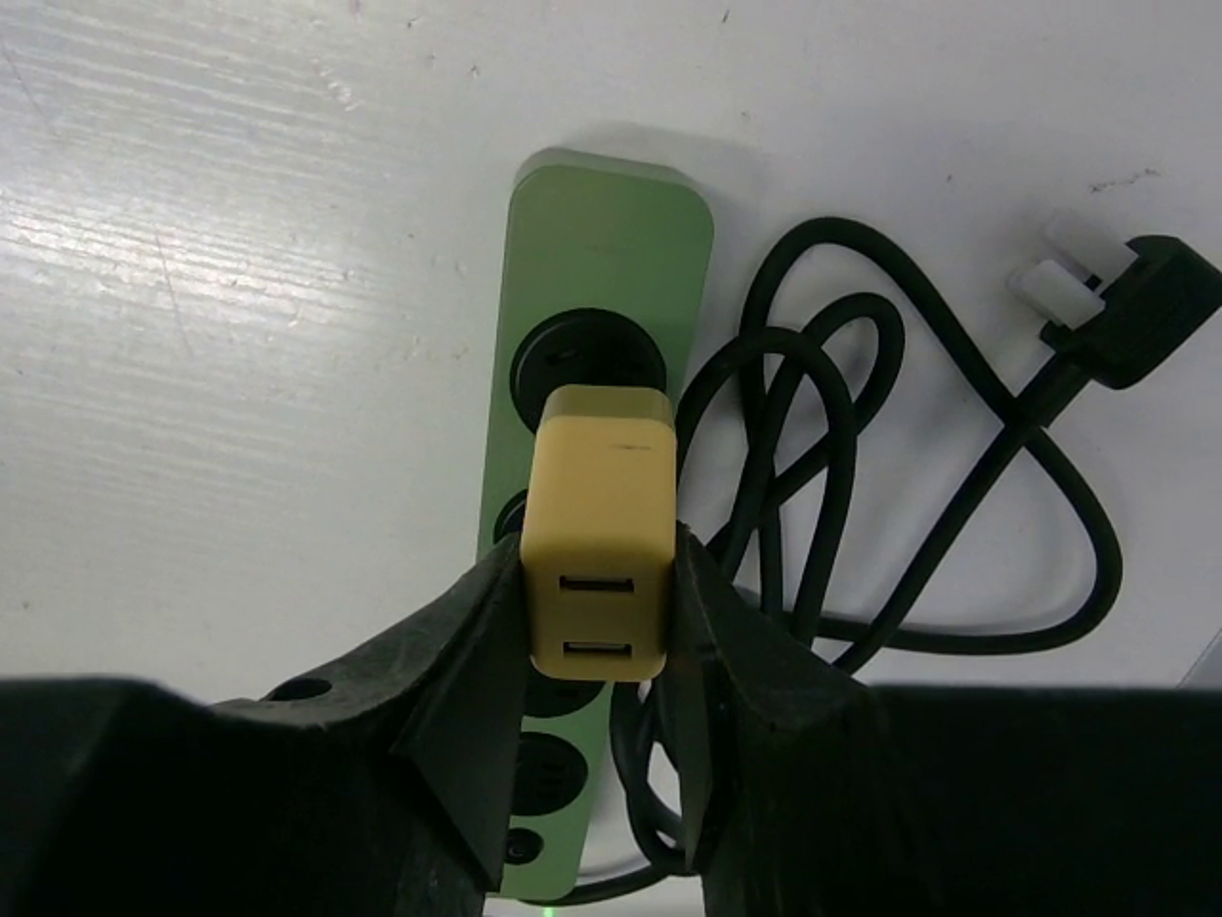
Turn this picture upside down. Is the green power strip at (608,234) then on the left or right of the plug at (1152,291)?
right

Which side of the frame should the arm head for if it wants to avoid the plug at (1152,291): left or right?
left

Sorting the green power strip at (608,234) and the yellow adapter at (600,505) by pixel row counted from the top, largest first, which ends up first in the list: the green power strip at (608,234) or the yellow adapter at (600,505)?
the yellow adapter

